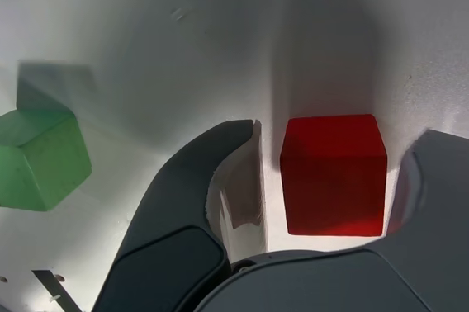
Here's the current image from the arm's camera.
<question>Can I get the width of the red cube @ (333, 175)?</question>
<answer>Just about 0.038 m.</answer>
<question>camera to the red cube @ (333, 175) distance pls</question>
<answer>Maybe 0.119 m.</answer>
<question>The green cube @ (36, 158) is how far from the camera?</question>
<answer>I'd say 0.156 m.</answer>
<question>Measure longest side of the red cube @ (333, 175).</question>
<answer>Roughly 0.055 m.</answer>
